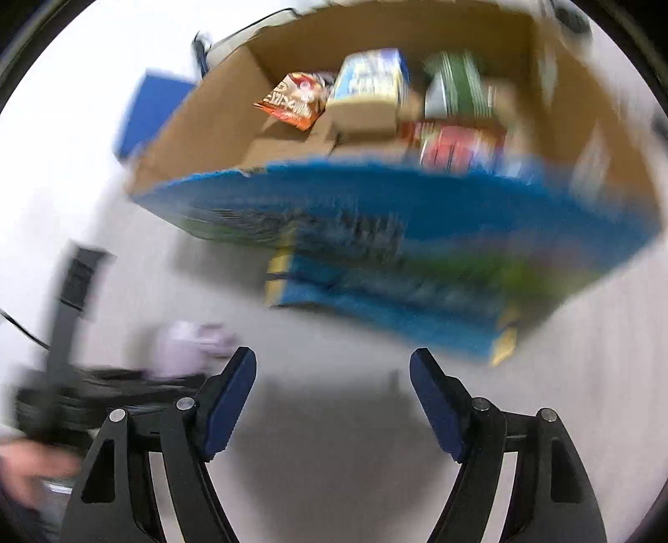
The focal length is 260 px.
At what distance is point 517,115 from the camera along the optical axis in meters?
0.140

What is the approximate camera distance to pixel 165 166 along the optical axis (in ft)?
0.597

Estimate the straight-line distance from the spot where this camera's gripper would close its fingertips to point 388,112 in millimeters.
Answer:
182

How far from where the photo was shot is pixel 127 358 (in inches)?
7.98

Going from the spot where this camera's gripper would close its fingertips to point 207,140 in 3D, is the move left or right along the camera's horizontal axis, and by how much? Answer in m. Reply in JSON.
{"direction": "left", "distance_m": 0.133}

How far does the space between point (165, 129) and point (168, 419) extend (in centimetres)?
24.0

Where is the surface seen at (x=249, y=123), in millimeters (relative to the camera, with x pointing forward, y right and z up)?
(250, -100, 187)

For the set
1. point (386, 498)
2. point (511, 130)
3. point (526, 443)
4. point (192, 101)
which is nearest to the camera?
point (526, 443)

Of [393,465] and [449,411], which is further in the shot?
[393,465]

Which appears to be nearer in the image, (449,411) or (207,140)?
(449,411)

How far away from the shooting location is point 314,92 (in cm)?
21.5

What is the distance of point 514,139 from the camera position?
0.461 feet

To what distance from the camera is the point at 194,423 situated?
2.57 inches

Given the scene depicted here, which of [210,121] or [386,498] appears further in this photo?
[210,121]

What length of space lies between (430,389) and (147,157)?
26.5 cm

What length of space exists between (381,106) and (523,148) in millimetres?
119

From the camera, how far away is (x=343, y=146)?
7.96 inches

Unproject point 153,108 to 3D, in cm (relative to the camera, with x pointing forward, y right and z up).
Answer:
(46.4, -51.8, 49.7)

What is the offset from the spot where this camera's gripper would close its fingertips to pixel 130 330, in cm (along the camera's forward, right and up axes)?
(8.6, -22.9, -1.7)

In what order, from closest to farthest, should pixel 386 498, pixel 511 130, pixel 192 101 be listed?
pixel 386 498, pixel 511 130, pixel 192 101

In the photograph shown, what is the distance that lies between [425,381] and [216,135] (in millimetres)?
285

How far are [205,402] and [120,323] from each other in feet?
0.844

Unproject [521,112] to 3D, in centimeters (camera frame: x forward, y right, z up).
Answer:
(14.1, 16.4, 14.8)

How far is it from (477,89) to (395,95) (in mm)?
67

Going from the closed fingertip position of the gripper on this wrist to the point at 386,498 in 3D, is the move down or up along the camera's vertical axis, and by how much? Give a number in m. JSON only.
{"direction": "down", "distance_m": 0.096}

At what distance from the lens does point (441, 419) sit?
7.3cm

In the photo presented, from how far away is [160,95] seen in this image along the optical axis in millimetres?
463
